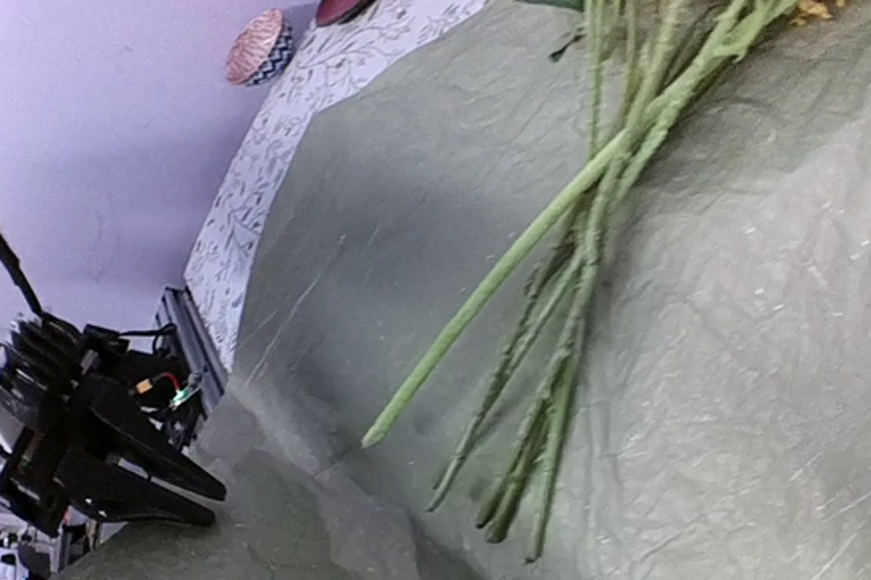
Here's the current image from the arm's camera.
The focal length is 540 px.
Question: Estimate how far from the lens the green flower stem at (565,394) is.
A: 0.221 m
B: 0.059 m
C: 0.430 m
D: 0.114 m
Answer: A

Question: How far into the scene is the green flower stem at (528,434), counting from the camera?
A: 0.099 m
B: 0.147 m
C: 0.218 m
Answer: C

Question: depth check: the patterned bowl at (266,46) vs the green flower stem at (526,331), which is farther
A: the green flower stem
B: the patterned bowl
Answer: B

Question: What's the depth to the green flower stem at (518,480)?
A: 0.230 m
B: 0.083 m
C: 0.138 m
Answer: A

